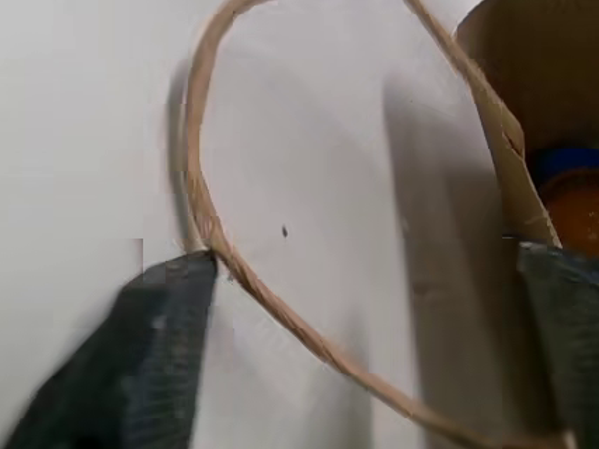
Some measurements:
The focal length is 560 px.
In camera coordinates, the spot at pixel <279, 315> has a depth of 4.6 inches.
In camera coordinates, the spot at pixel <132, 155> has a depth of 4.3 inches.
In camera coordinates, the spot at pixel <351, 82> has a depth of 7.2 inches.
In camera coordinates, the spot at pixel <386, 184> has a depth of 7.0 inches.
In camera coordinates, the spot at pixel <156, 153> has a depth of 4.4 inches.
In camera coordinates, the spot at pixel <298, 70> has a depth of 6.3 inches.
